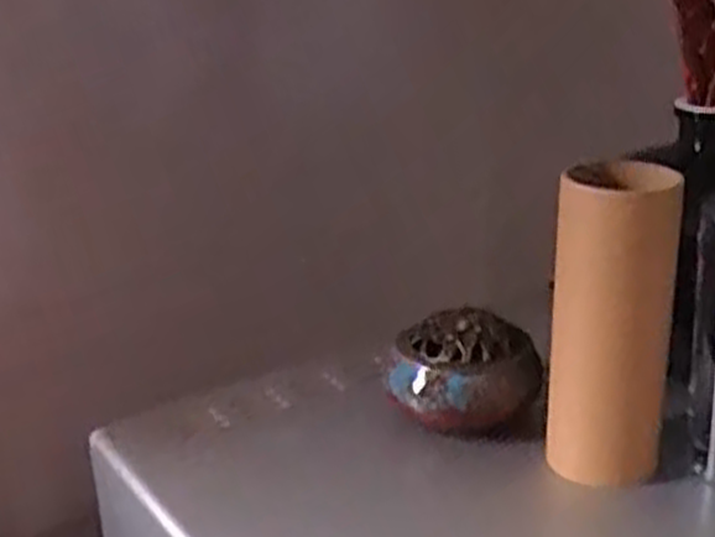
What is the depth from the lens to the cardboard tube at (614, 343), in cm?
52.6
